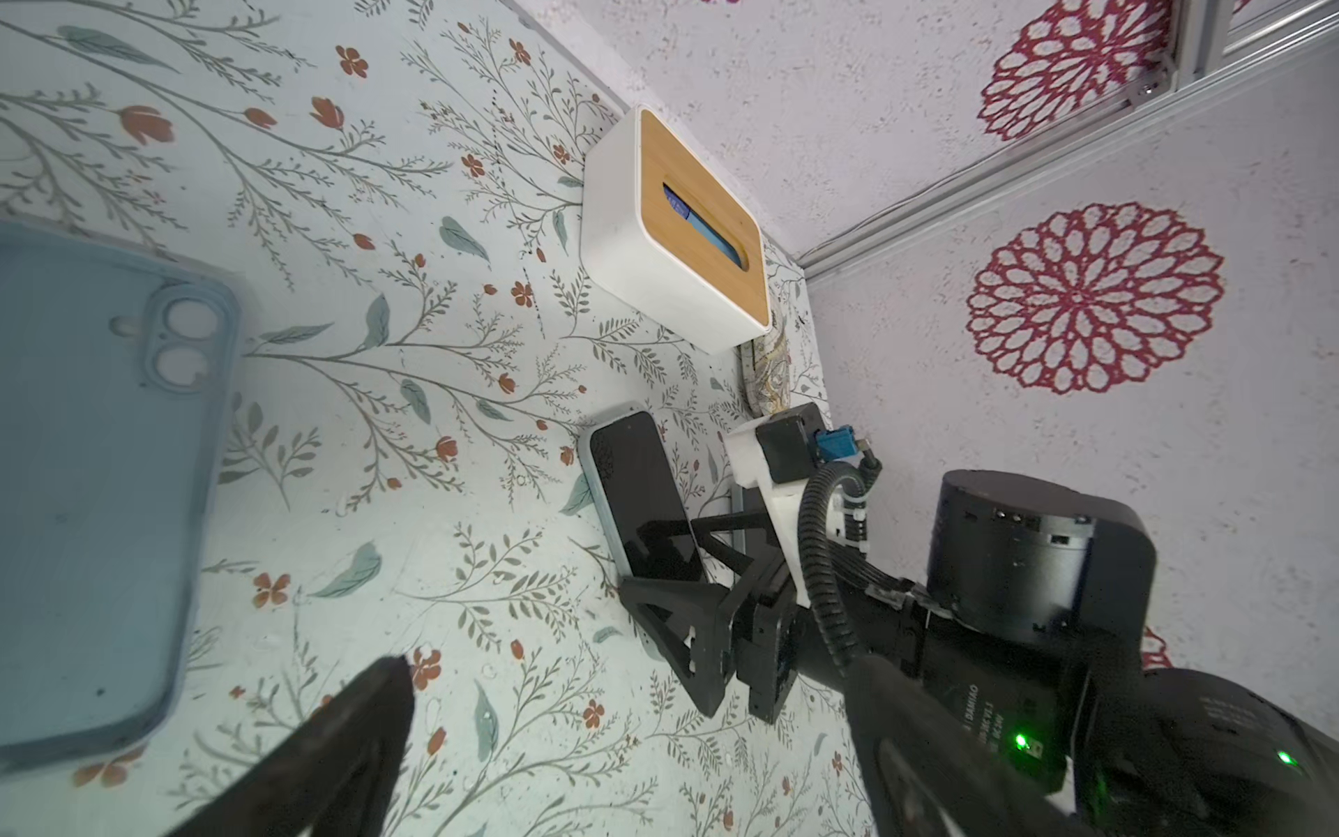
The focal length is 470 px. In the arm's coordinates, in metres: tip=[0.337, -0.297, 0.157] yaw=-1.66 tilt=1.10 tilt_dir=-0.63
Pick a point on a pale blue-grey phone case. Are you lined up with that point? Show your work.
Pale blue-grey phone case: at (114, 381)
Going straight down, the gripper lands at: (376, 654)
Error right in the image ≈ -0.100 m
Error up in the image ≈ 0.081 m
Image right, in the arm's axes = (cos(yaw), sin(yaw)) = (cos(-1.66), sin(-1.66)) = (-0.089, -0.996)
Image up, in the arm's axes = (-sin(yaw), cos(yaw)) = (0.996, -0.089)
Move = error right · image right + error up · image up = -0.100 · (-0.089, -0.996) + 0.081 · (0.996, -0.089) = (0.090, 0.092) m
New position = tip + move = (0.337, -0.297) + (0.090, 0.092) = (0.427, -0.205) m
Length of the move = √(0.090² + 0.092²) = 0.129 m
Lined up (within 0.02 m)? 0.129 ≥ 0.02, so no
